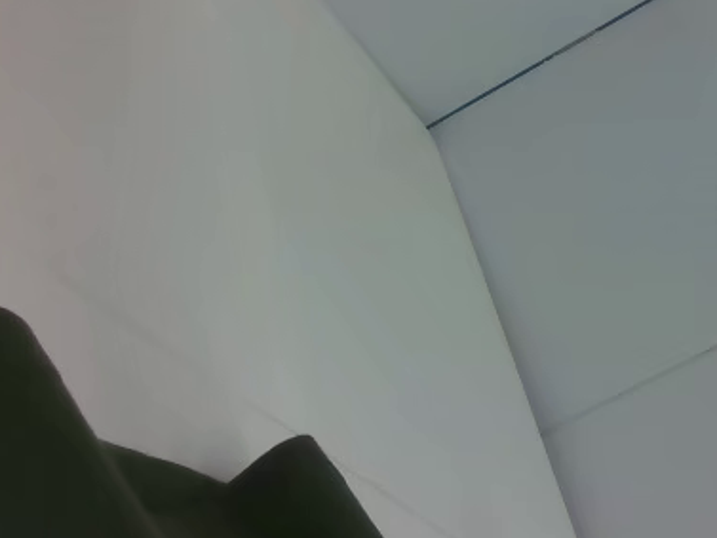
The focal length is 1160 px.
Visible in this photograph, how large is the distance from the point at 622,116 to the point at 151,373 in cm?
75.7

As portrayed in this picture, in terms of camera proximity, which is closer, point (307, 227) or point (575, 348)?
point (307, 227)

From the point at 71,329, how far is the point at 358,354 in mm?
281

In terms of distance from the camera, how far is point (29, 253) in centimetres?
42.4

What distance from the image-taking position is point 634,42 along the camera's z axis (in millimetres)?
1140

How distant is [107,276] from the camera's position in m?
0.47

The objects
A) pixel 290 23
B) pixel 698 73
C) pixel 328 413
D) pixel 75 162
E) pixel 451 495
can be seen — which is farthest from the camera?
pixel 698 73

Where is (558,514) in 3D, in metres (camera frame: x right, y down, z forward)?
(0.161, 0.198, 0.930)

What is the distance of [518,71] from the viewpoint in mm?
1187

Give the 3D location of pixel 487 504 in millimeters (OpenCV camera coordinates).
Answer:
(86, 158, 772)

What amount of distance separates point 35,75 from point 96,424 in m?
0.17

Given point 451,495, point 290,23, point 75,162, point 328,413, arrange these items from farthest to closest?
point 290,23
point 451,495
point 328,413
point 75,162

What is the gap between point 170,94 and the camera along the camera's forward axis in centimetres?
62.3

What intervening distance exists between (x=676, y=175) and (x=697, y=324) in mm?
153

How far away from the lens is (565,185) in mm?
1116

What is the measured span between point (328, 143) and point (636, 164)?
0.36m

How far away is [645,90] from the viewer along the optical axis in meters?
1.11

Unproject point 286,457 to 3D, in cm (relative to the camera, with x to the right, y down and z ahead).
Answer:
(-2.9, 7.6, 47.4)

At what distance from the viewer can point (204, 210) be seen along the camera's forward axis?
585 millimetres

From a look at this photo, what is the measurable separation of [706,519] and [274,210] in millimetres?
452

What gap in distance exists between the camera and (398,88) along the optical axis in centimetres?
117.7

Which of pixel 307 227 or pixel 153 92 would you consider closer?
pixel 153 92

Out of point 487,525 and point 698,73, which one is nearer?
point 487,525
